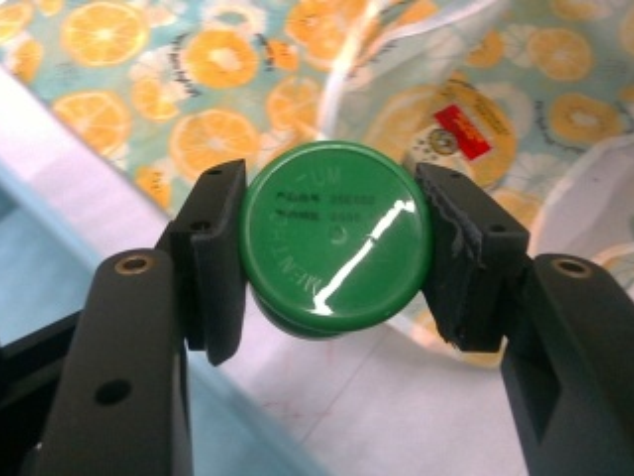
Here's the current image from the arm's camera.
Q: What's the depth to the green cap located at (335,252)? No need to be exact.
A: 8 centimeters
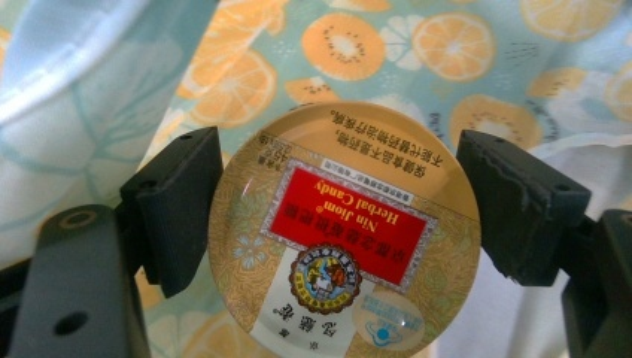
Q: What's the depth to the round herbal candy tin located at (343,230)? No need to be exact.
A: 8 centimeters
